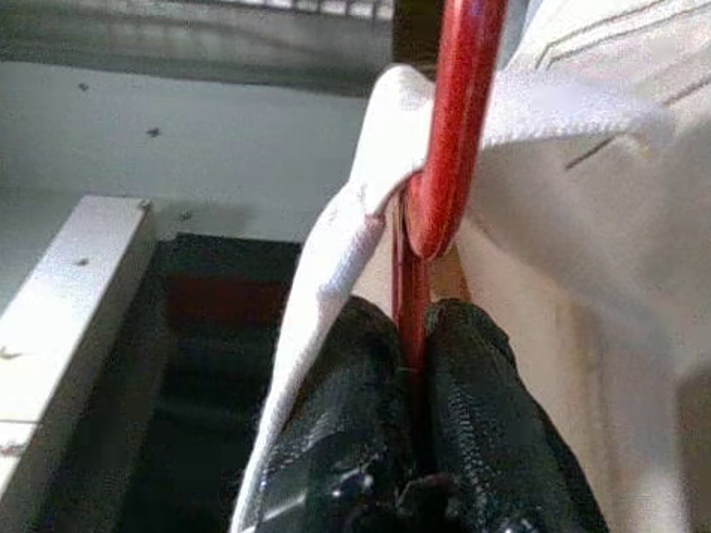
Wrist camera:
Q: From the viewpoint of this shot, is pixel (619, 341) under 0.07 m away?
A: No
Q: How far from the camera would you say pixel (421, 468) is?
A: It's roughly 71 mm from the lens.
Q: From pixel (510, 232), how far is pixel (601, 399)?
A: Around 37 mm.
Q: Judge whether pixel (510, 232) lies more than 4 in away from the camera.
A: Yes
